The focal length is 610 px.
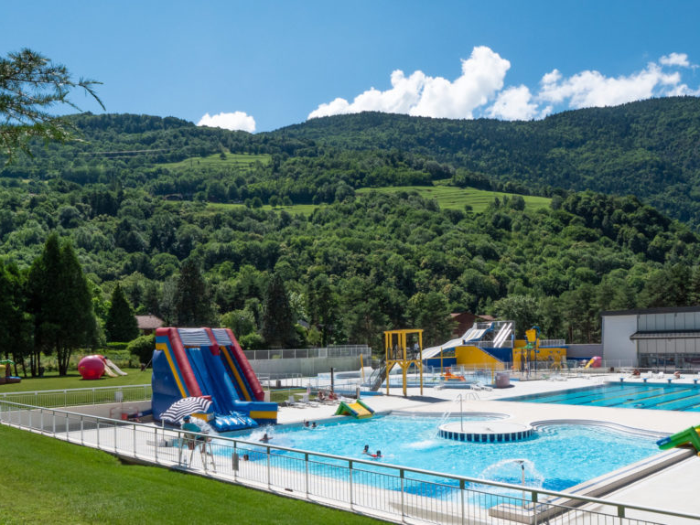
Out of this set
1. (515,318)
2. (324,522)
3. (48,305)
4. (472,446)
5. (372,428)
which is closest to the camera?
(324,522)

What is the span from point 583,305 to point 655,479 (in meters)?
54.8

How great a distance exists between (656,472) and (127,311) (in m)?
57.2

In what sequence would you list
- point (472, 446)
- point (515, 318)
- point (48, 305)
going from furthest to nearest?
point (515, 318) > point (48, 305) > point (472, 446)

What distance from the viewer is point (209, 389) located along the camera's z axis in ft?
71.5

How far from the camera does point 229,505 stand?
955 cm

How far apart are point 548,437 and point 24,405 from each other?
616 inches

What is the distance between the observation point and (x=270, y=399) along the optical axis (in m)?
27.0

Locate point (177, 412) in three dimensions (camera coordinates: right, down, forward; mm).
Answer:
(-5560, 4851, 19718)

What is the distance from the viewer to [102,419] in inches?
581

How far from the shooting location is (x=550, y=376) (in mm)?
39599

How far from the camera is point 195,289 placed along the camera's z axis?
59.3 meters

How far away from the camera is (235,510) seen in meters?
9.19

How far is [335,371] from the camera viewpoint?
39993 millimetres

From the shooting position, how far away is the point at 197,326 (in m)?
58.6

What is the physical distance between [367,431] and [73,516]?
14.3 meters

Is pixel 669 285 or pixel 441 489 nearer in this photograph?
pixel 441 489

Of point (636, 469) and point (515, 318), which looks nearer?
point (636, 469)

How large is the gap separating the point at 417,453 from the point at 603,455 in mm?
5296

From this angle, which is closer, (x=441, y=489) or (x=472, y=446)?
(x=441, y=489)

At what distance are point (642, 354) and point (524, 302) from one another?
24986 millimetres

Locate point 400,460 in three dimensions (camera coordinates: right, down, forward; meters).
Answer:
(1.42, 5.56, 16.96)

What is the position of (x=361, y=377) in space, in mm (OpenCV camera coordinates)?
(677, 6419, 33840)
